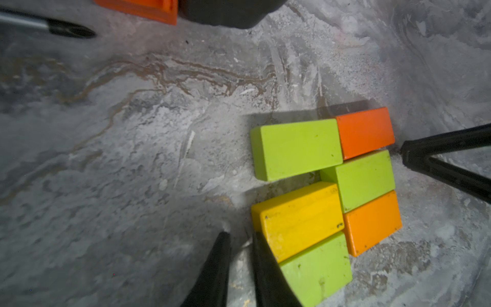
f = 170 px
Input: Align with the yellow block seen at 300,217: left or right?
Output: right
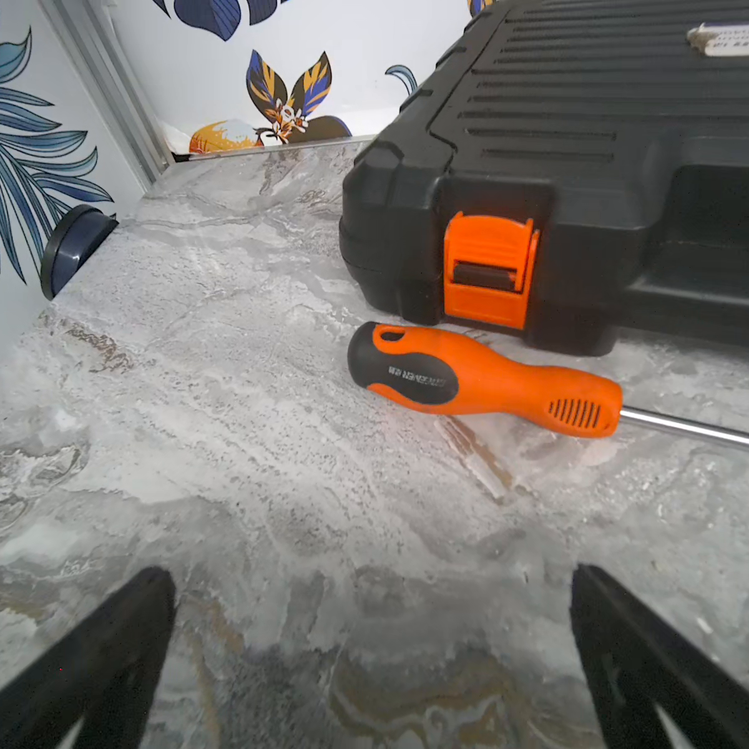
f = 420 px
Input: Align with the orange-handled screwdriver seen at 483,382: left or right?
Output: right
